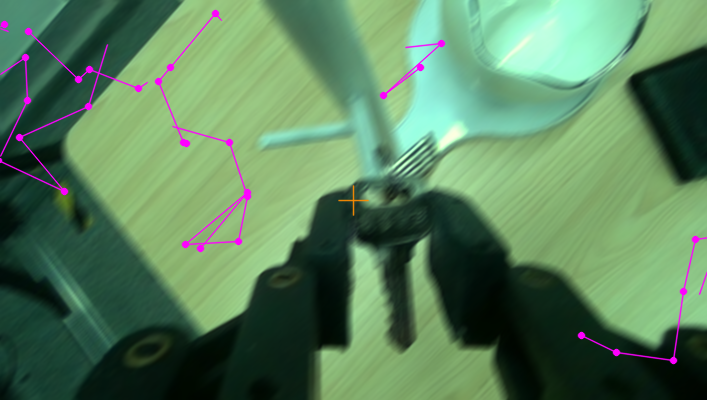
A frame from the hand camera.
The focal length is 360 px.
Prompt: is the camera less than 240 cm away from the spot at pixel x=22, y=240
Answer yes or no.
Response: Yes

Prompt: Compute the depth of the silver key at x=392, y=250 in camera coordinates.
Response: It's 9.9 cm away.

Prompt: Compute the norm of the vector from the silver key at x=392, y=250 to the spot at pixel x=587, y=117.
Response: That's roughly 28.6 cm.

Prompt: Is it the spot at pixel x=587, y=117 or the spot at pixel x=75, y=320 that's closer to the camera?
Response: Pretty sure it's the spot at pixel x=587, y=117.

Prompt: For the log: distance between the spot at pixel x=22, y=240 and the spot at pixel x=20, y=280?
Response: roughly 20.8 cm

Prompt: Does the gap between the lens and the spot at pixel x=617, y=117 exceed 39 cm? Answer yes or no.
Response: No

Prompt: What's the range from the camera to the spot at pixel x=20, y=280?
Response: Looks like 104.9 cm.

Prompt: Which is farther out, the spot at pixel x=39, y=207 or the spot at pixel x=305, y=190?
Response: The more distant is the spot at pixel x=39, y=207.

